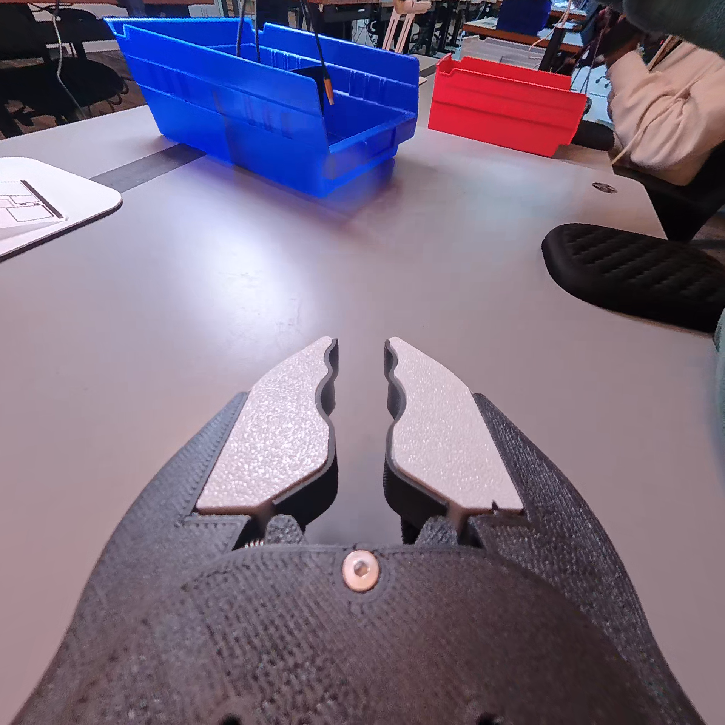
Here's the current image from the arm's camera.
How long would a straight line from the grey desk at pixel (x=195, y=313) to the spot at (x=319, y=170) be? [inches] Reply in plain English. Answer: The real-world distance between the grey desk at pixel (x=195, y=313) and the spot at (x=319, y=170) is approximately 8.1in.
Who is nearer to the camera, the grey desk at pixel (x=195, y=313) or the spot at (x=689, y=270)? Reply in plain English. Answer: Looking at the grey desk at pixel (x=195, y=313) and the spot at (x=689, y=270), what sits nearer the lens is the grey desk at pixel (x=195, y=313).
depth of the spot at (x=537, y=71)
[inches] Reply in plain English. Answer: The estimated depth of the spot at (x=537, y=71) from the camera is 26.4in.
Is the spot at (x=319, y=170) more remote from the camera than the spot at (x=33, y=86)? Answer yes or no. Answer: no
